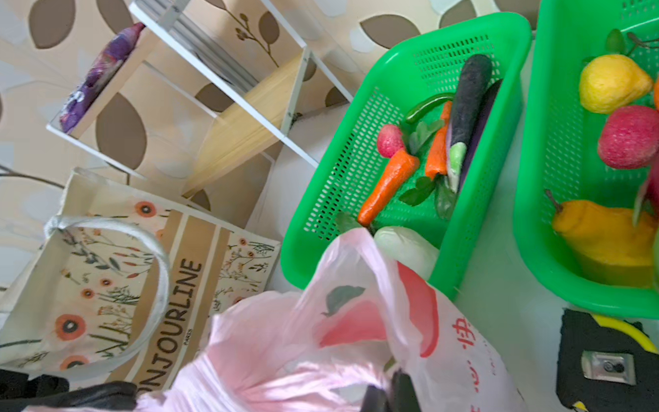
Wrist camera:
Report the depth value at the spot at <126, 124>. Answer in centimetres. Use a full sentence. Measured from the camera, the spot at <126, 124> is 74.6 centimetres away.
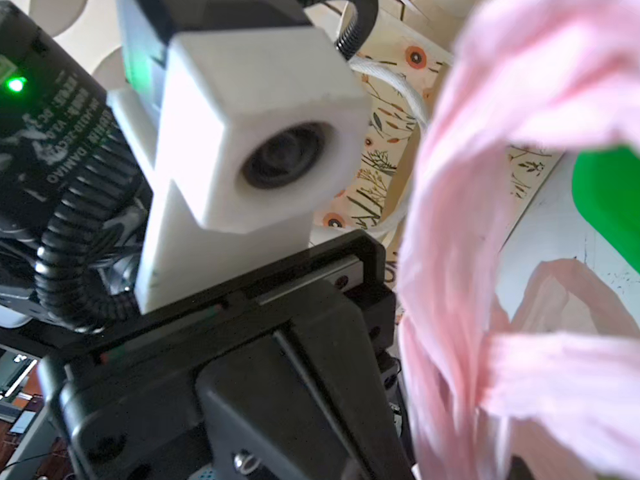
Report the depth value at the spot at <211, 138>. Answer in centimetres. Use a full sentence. Measured from the camera, the spot at <211, 138> is 8.3 centimetres away.
